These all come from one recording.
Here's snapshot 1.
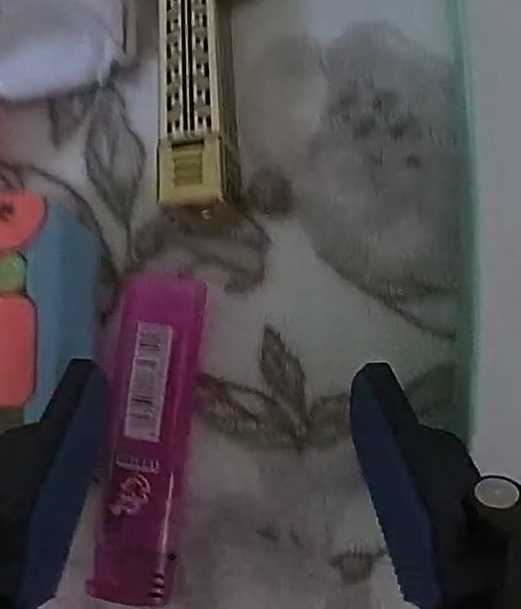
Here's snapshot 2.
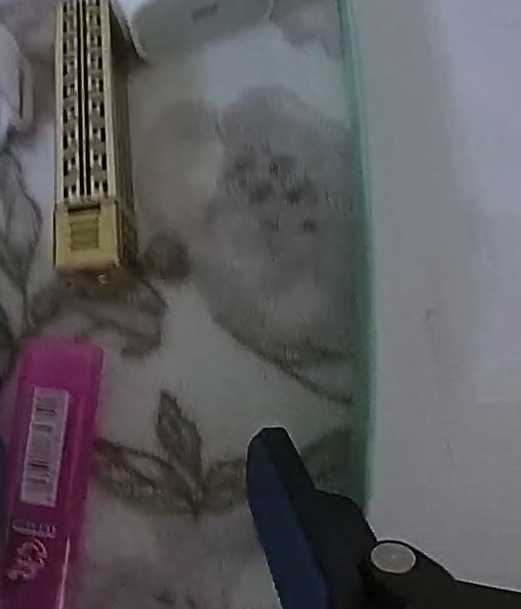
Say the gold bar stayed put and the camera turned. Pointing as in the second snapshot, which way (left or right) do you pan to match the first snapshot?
Left
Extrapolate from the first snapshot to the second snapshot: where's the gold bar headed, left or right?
Left
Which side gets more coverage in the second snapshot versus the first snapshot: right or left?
Right
